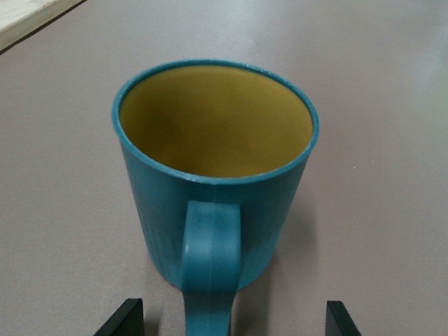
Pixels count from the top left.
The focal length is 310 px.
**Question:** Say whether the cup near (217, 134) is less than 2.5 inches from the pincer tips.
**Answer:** no

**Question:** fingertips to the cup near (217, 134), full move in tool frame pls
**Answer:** 0.4 inches left, then 3.5 inches up, then 0.5 inches forward

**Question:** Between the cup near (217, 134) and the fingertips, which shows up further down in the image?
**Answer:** the fingertips

